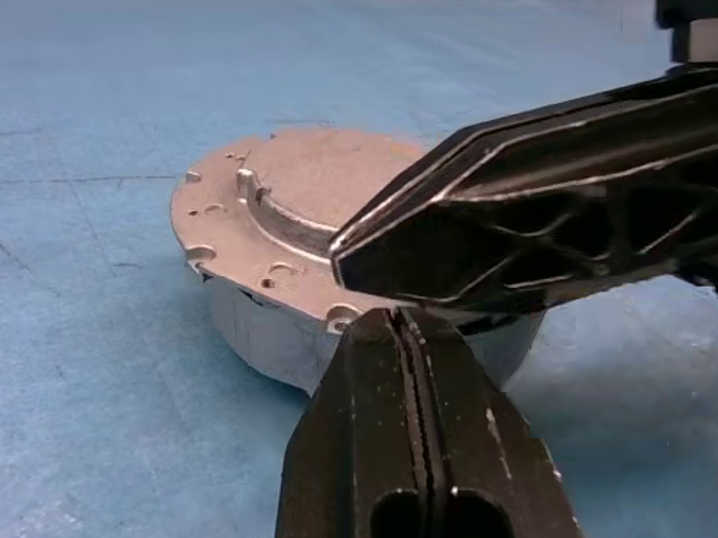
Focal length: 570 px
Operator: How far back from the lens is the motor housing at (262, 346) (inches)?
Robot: 5.1 inches.
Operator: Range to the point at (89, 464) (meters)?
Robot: 0.115 meters.
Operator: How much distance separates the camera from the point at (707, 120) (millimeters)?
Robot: 87 millimeters.
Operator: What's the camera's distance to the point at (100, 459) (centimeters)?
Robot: 11.6 centimeters.
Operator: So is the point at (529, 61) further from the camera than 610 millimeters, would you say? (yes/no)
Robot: No.
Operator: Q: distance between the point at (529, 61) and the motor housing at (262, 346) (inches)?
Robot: 14.8 inches.
